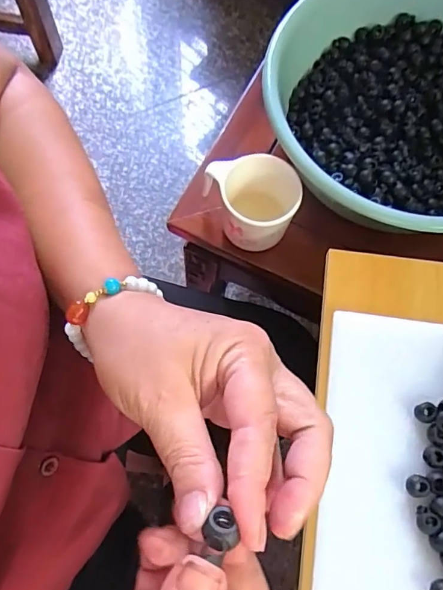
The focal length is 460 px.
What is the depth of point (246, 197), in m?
0.44
